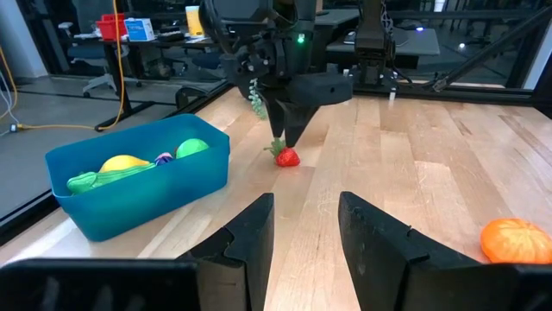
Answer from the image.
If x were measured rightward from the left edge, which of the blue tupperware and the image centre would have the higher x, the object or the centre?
The centre.

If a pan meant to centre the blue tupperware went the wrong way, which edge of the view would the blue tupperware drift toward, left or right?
Left.

